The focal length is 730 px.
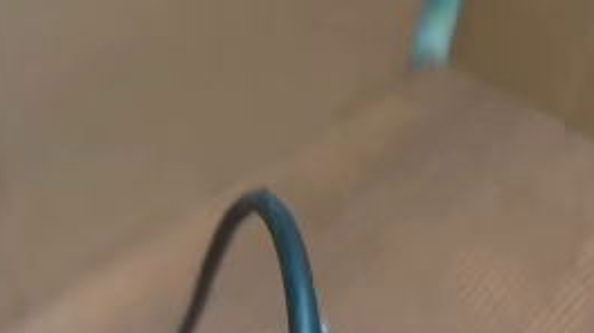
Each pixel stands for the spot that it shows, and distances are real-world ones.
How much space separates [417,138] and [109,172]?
460 mm

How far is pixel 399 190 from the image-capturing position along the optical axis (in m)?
0.95

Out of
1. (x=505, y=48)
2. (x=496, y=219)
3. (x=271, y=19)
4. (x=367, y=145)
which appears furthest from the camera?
(x=505, y=48)

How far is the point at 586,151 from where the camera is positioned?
1045 millimetres

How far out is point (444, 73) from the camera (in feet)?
3.83

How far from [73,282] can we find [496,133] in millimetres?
614

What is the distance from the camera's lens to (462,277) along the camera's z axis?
84.4cm

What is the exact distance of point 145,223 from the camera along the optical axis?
837 mm

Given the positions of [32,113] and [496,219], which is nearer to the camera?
[32,113]

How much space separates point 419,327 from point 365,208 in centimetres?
18.1

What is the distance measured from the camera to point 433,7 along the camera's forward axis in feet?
3.70

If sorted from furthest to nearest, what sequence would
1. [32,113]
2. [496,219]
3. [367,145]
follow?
[367,145]
[496,219]
[32,113]

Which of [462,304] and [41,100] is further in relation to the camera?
[462,304]

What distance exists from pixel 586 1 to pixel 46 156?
73.2 cm

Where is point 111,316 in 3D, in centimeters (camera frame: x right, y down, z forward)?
(-18.8, 15.1, 75.9)

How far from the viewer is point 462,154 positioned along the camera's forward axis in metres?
1.02

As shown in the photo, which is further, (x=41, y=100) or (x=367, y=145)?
(x=367, y=145)

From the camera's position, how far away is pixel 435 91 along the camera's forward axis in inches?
44.34

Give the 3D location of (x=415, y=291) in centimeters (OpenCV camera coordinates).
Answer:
(13.2, 13.8, 82.3)

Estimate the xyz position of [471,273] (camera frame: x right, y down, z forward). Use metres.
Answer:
(0.202, 0.123, 0.851)

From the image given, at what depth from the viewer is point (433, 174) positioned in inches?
38.47

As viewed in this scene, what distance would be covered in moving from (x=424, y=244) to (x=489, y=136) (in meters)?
0.26

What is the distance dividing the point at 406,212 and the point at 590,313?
24.0 centimetres
